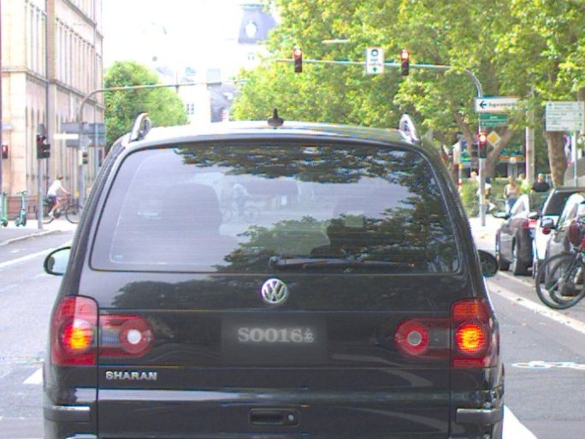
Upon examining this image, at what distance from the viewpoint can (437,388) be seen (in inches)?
408

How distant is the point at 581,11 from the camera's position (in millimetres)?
71934

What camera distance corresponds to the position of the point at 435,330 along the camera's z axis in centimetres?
1025

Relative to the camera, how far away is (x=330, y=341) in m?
10.2

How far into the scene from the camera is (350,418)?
10.2 m

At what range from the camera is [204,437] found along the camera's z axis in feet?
33.6

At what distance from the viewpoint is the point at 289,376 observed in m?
10.2

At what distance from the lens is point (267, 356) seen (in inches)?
402

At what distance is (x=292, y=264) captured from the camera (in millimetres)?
10264
